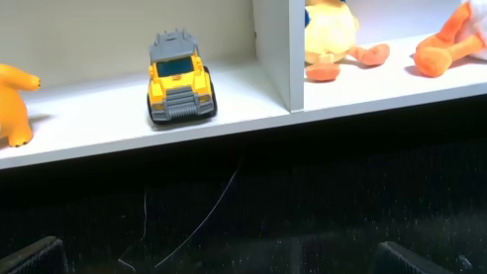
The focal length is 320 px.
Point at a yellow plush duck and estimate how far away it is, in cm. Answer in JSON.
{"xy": [332, 25], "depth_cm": 32.4}
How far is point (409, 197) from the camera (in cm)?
31.1
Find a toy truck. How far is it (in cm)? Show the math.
Location: (180, 99)
Endpoints: (151, 79), (207, 71)
Apparent size = sqrt((207 - 151)^2 + (79 - 71)^2) = 57 px
Physical size ≈ 5.4 cm
Distance = focal length * physical size / apparent size = 320 * 5.4 / 57 = 30.3 cm
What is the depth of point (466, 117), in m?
0.41
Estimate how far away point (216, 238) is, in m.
0.31
